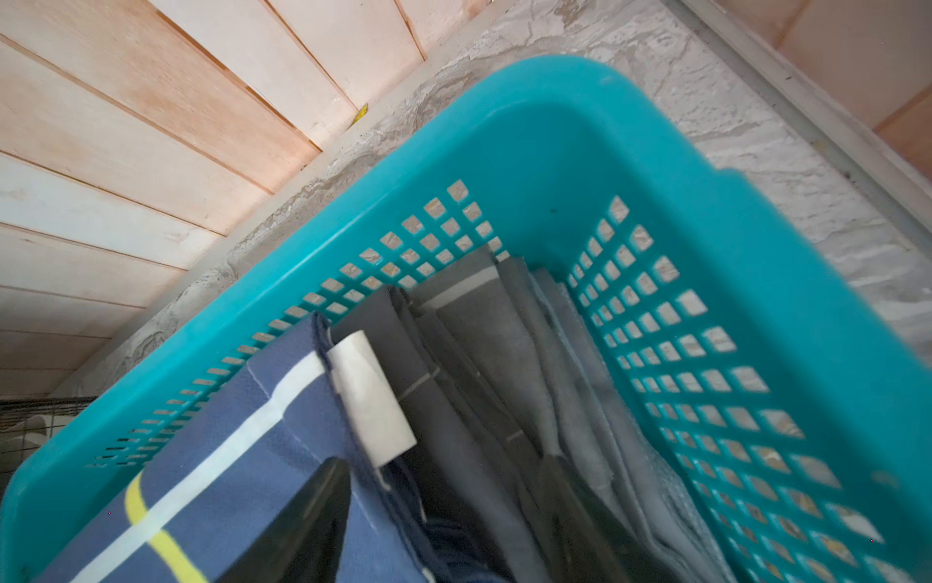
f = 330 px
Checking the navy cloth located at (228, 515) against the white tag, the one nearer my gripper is the white tag.
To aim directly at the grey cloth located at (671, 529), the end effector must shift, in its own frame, down.
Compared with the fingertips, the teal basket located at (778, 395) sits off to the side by 7cm right.
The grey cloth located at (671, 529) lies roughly 8cm from the fingertips.
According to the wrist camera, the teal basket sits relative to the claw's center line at 4cm up.
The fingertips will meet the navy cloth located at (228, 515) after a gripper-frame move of 8cm left, 4cm down and 1cm forward.
